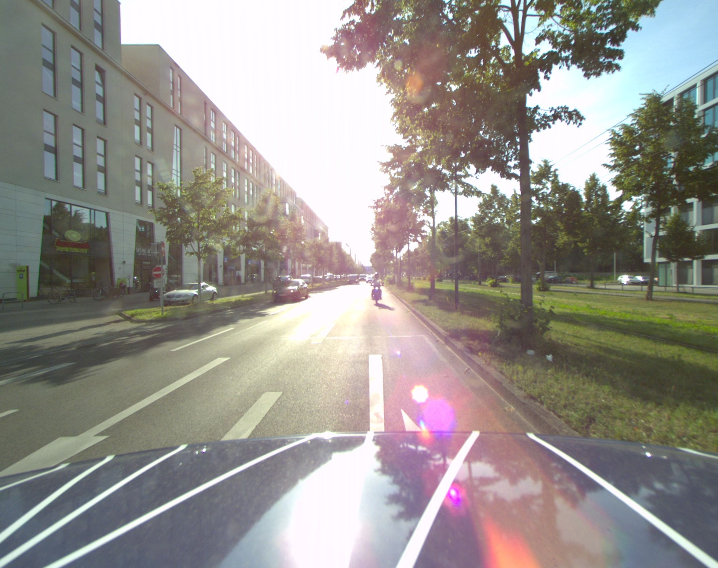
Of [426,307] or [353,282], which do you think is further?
[353,282]

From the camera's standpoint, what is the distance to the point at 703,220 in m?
33.6

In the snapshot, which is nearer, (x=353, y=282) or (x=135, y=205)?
(x=135, y=205)

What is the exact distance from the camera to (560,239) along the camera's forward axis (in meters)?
37.4

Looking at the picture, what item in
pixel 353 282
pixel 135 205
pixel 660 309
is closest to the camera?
pixel 660 309

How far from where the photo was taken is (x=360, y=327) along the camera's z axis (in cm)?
1015

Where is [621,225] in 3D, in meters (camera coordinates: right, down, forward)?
(27.87, -6.22, 31.70)

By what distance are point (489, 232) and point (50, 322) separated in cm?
3405

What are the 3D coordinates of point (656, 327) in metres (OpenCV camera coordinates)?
(8.58, 1.23, 8.62)

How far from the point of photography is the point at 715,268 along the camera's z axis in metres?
32.7

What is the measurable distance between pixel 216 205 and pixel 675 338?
17499 mm

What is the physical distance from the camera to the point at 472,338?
23.6ft

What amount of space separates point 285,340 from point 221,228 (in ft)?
30.8

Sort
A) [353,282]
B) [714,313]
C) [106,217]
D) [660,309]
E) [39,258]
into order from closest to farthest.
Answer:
[714,313] < [660,309] < [39,258] < [106,217] < [353,282]

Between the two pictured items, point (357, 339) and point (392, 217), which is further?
point (392, 217)

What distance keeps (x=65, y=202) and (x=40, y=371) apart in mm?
23155

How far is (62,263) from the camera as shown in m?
25.3

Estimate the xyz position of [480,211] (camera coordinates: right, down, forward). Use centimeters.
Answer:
(1354, -809, 3379)

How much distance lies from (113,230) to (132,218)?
98.6 inches

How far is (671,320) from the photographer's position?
9.72 metres

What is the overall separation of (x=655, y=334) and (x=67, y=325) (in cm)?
1968

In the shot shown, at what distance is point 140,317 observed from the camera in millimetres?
13248

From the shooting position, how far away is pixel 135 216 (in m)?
29.4
